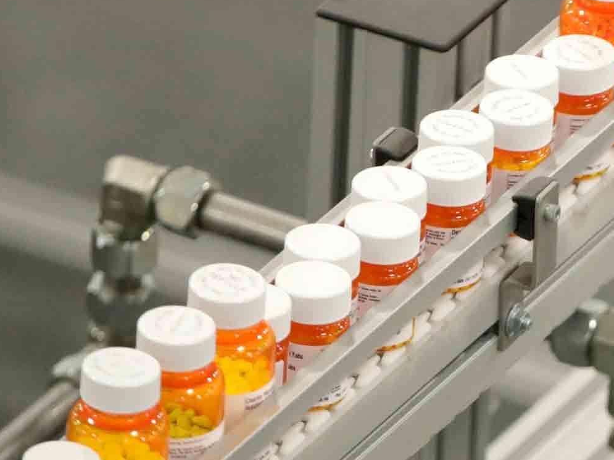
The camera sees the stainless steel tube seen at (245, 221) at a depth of 168 cm.
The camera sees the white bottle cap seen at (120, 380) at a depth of 129 cm.
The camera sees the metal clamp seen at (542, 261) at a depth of 147 cm.
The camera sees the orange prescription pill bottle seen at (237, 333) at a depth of 136 cm.
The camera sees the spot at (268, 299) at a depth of 138 cm.
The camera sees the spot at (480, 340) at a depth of 149 cm.
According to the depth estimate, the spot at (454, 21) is 163 cm from the camera.
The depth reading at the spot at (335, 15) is 164 cm.
